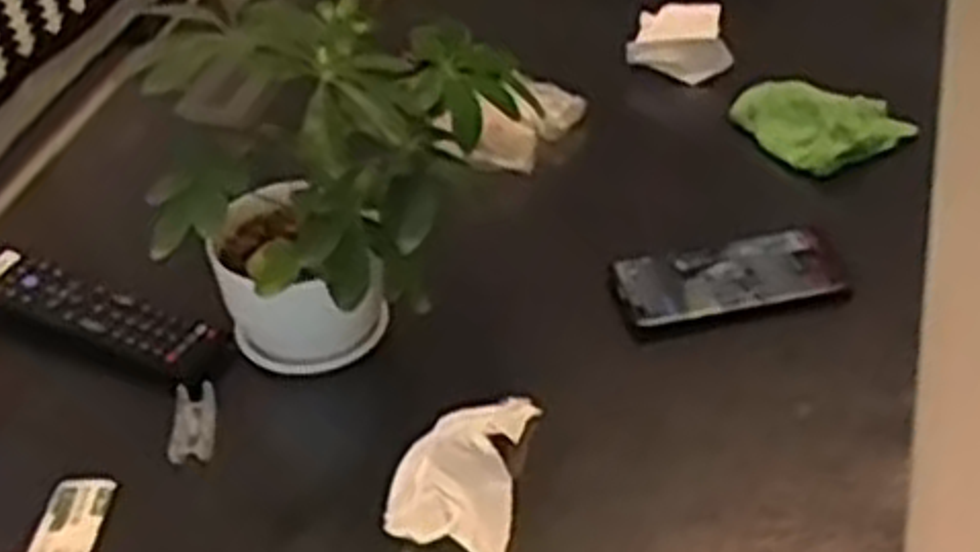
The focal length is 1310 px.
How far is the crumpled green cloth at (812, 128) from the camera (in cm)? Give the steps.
Edge pixels: (736, 98), (913, 140)
Real span ≈ 14.5 cm
Span in pixels = √((913 - 736)² + (140 - 98)²) = 182 px
Distance = focal length × real span / span in pixels = 1310 × 14.5 / 182 = 104.4 cm
